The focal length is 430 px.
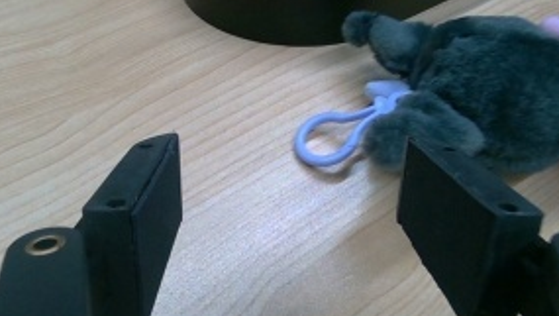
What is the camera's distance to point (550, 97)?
0.488ft

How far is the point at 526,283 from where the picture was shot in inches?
2.82

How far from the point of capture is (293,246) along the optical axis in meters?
0.16

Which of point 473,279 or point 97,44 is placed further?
point 97,44

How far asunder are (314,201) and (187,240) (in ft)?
0.17

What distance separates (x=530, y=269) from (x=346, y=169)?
110 mm

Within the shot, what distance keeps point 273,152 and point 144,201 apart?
11.3cm

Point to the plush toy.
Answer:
[493, 93]

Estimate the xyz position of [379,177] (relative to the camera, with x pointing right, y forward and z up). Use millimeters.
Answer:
(40, 177, -8)

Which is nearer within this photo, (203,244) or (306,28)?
(203,244)

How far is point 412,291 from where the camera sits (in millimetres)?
148

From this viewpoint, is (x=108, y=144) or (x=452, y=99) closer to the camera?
(x=452, y=99)

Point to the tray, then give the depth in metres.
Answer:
[277,14], 0.216 metres

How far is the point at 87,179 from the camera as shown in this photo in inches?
6.71

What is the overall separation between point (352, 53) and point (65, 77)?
149mm

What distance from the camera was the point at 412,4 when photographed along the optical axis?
24.2 centimetres

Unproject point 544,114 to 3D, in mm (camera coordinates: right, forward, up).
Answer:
(89, 148, 15)

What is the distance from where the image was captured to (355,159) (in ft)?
0.60

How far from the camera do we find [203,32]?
0.772 ft
